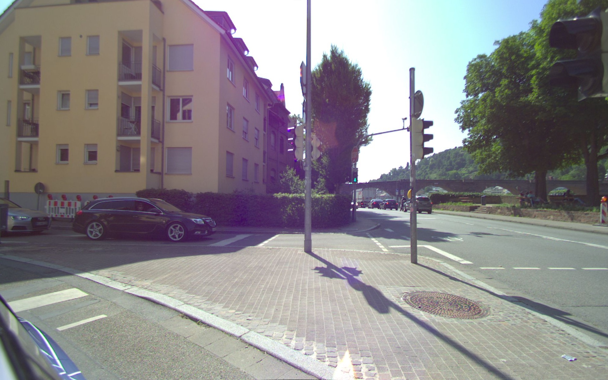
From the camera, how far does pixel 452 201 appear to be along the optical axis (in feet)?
135

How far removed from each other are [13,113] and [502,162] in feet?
124

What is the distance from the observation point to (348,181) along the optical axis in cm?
1989

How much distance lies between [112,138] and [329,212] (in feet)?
38.4

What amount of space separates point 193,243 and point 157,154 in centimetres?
904

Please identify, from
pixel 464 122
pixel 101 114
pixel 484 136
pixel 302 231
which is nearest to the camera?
pixel 302 231

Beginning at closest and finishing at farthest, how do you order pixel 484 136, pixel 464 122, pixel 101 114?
pixel 101 114, pixel 484 136, pixel 464 122

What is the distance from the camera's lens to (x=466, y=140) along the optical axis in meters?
29.0

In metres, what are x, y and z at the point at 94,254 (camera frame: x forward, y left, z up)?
(7.36, 4.78, -1.49)

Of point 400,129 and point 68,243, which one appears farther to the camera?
point 400,129

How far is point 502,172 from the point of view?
3321 cm

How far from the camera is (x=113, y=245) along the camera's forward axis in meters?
8.77

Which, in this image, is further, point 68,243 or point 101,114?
point 101,114

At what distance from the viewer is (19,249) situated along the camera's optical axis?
25.9 feet

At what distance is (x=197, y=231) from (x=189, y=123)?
28.9 ft

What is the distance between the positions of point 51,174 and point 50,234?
6.07 m

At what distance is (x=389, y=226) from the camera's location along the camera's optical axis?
16.3 metres

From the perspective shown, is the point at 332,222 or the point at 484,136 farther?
the point at 484,136

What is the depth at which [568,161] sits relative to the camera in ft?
100

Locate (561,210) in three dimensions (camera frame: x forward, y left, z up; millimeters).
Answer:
(20102, -16677, -1329)

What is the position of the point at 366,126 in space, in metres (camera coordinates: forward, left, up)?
(24.44, -5.21, 4.69)

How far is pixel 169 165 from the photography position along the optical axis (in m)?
17.3

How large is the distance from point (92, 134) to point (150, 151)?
10.2 feet
